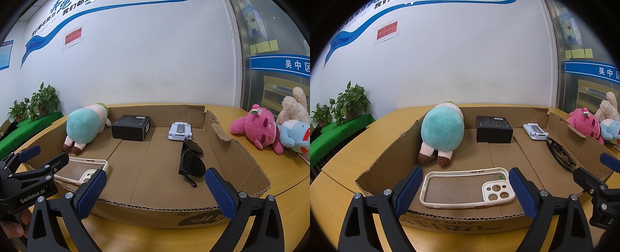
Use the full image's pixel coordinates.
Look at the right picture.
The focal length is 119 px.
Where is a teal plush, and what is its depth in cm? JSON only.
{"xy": [442, 128], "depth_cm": 21.9}
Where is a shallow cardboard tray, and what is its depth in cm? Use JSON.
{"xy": [387, 155], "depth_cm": 15.1}
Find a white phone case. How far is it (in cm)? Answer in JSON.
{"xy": [467, 188], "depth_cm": 18.7}
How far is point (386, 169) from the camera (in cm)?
14.3
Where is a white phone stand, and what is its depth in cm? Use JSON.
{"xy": [535, 132], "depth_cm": 32.0}
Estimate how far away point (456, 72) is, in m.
0.74
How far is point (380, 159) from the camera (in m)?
0.13
